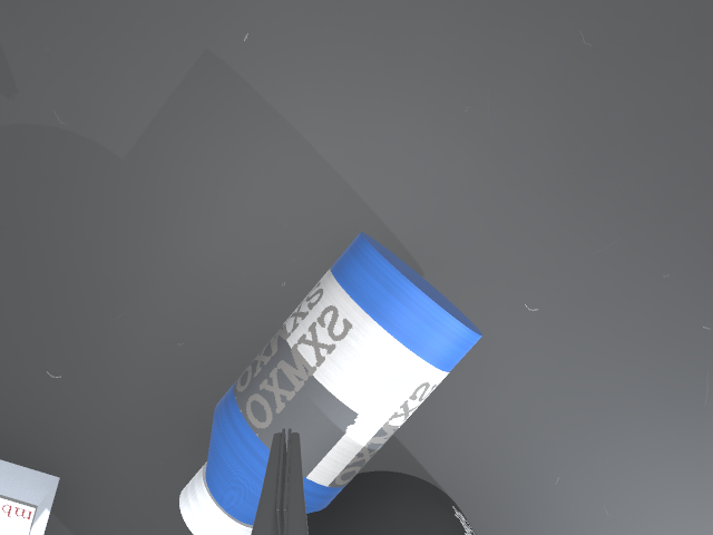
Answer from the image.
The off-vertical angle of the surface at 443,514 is 6°.
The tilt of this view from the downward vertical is 12°.
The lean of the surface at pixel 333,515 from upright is 6°.
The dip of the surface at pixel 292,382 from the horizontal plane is 37°.
